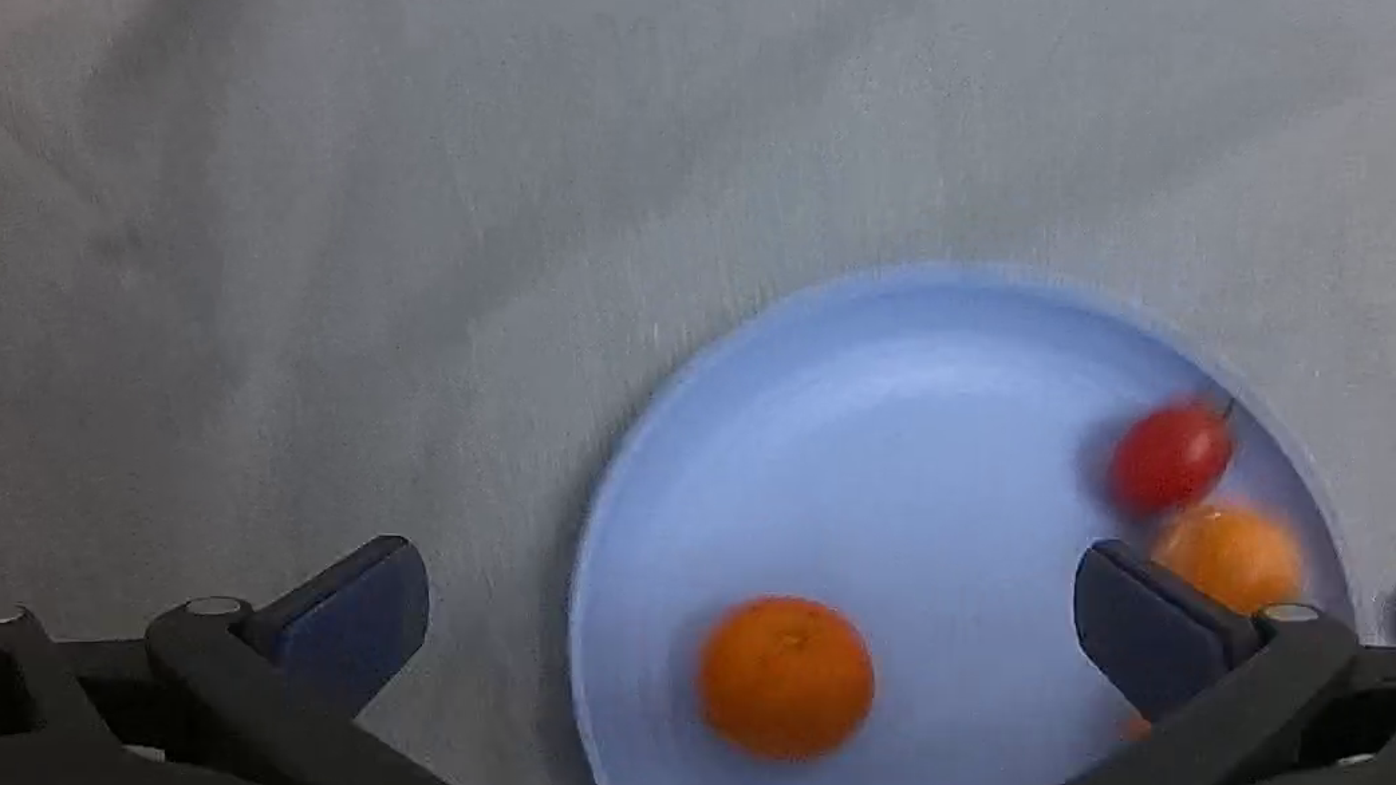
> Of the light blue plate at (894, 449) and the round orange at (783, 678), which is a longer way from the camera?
the light blue plate
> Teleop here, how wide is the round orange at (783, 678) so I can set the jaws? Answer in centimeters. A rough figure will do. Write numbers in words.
four centimetres
